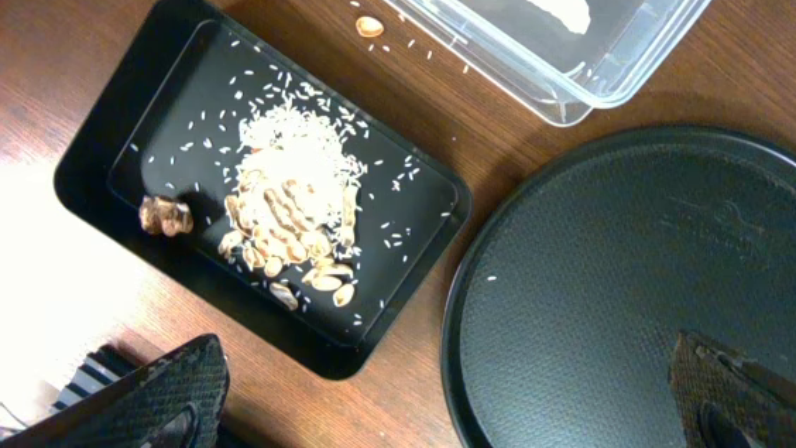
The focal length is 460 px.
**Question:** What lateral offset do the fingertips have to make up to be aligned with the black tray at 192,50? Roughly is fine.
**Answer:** Left: 0.21 metres

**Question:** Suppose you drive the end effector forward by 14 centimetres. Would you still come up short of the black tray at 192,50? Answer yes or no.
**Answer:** Yes

